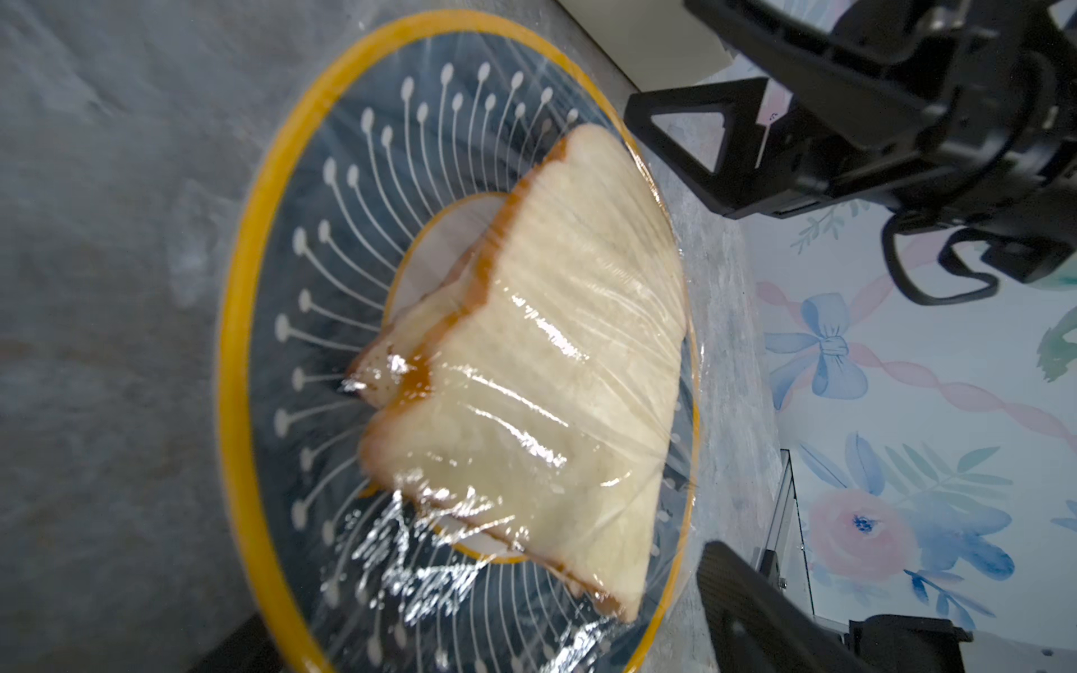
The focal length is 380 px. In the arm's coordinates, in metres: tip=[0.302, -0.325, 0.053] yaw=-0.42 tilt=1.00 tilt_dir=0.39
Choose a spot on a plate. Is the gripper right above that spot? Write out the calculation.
Plate: at (435, 604)
Going straight down, the gripper lands at: (513, 549)
Offset right in the image ≈ -0.008 m
Offset up in the image ≈ -0.016 m
Image right, in the arm's axes = (cos(yaw), sin(yaw)) = (cos(-0.42), sin(-0.42)) = (0.913, -0.408)
Image up, in the arm's axes = (-sin(yaw), cos(yaw)) = (0.408, 0.913)
Move = offset right * image right + offset up * image up = -0.008 * (0.913, -0.408) + (-0.016) * (0.408, 0.913) = (-0.014, -0.011) m
Target = tip + move = (0.302, -0.325) + (-0.014, -0.011) = (0.288, -0.336) m
Length of the move = sqrt((-0.014)^2 + (-0.011)^2) = 0.018 m
Lined up (within 0.02 m)? 0.018 < 0.02, so yes
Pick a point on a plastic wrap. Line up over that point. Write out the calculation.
Plastic wrap: at (469, 396)
Going straight down, the gripper lands at: (513, 549)
Offset right in the image ≈ -0.017 m
Offset up in the image ≈ 0.037 m
Image right, in the arm's axes = (cos(yaw), sin(yaw)) = (cos(-0.42), sin(-0.42)) = (0.913, -0.408)
Image up, in the arm's axes = (-sin(yaw), cos(yaw)) = (0.408, 0.913)
Move = offset right * image right + offset up * image up = -0.017 * (0.913, -0.408) + 0.037 * (0.408, 0.913) = (0.000, 0.041) m
Target = tip + move = (0.302, -0.325) + (0.000, 0.041) = (0.302, -0.284) m
Length of the move = sqrt(0.000^2 + 0.041^2) = 0.041 m
Lined up already (within 0.02 m)? 0.041 >= 0.02, so no
